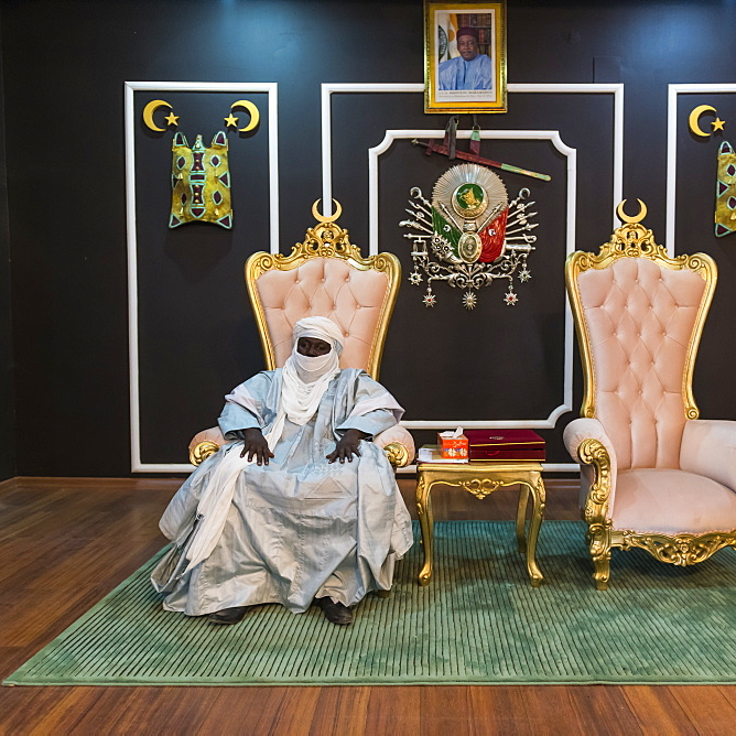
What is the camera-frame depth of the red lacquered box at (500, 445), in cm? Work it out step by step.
Opposite edges: (468, 445), (545, 445)
Real size across the view ≈ 29.7 cm
Size in the image = 545 - 468 = 77 px
Focal length ≈ 770 px
Distance from the camera = focal length · real size / size in the image = 770 · 29.7 / 77 = 297.0 cm
